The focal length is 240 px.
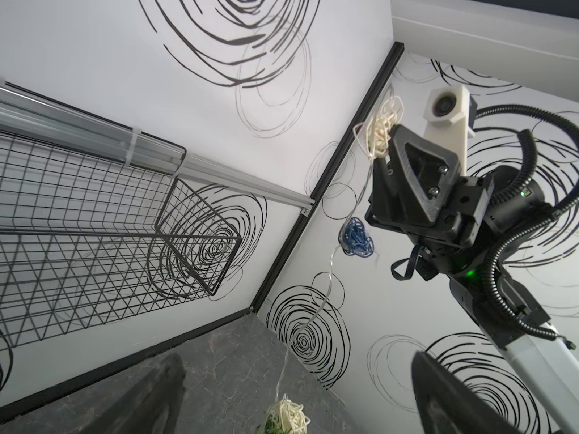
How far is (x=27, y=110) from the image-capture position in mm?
222

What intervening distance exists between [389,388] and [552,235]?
1.814 feet

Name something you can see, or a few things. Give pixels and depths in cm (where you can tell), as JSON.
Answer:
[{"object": "cream ball", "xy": [287, 415], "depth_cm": 18.4}, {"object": "blue ball", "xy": [357, 243]}]

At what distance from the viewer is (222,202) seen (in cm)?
52.9

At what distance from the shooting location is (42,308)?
0.363m

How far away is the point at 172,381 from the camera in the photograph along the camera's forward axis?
0.272 feet

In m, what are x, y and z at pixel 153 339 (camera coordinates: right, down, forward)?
(-0.313, 0.266, 0.567)

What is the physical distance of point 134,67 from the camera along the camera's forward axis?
293 millimetres

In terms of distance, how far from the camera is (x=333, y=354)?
772 millimetres

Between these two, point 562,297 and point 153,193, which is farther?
point 562,297

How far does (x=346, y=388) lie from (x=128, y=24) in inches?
35.97

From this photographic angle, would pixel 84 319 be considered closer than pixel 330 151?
Yes

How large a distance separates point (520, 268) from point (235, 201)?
0.700 meters

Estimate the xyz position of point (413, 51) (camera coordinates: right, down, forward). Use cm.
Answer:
(37.5, -46.7, 72.7)

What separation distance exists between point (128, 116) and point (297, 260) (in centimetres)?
64.8

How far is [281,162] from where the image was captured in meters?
0.606

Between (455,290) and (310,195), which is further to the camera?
(310,195)

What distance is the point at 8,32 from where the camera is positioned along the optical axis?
218 mm
